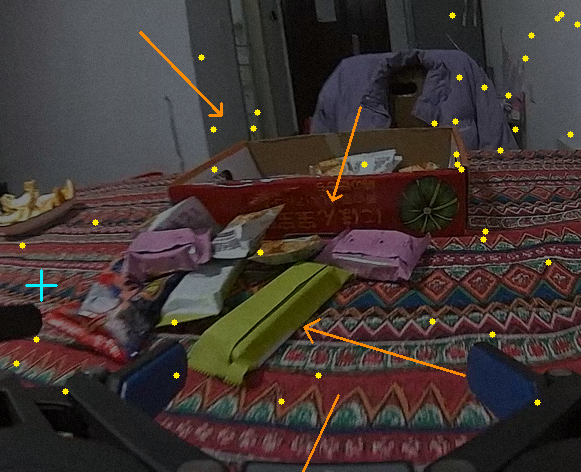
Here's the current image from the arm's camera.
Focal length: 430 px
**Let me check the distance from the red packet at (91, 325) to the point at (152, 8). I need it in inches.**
117.8

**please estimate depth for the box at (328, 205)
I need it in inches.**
17.0

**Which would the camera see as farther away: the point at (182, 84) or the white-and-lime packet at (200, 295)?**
point at (182, 84)

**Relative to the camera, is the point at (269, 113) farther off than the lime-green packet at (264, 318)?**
Yes

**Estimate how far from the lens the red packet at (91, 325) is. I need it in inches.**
12.3

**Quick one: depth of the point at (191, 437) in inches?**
8.9

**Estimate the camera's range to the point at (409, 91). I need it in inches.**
50.2

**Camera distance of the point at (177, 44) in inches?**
107.3

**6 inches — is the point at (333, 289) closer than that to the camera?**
No

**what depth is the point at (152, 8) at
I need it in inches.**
104.1

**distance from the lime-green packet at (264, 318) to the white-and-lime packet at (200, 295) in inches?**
2.9

